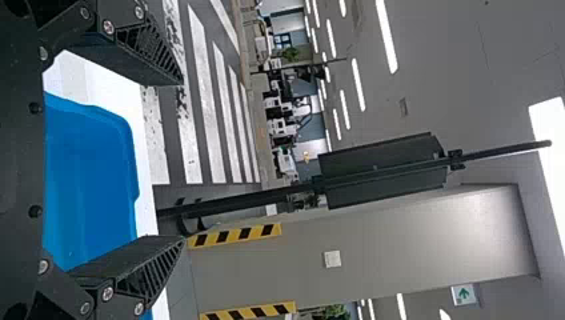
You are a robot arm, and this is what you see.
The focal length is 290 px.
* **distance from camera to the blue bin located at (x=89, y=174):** 0.41 meters.
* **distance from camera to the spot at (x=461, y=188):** 2.63 meters.
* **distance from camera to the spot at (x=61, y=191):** 0.39 meters.
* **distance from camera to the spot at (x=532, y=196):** 2.12 meters.
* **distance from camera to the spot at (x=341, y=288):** 2.29 meters.
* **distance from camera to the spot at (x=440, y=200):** 2.28 meters.
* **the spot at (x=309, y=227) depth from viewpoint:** 2.35 meters.
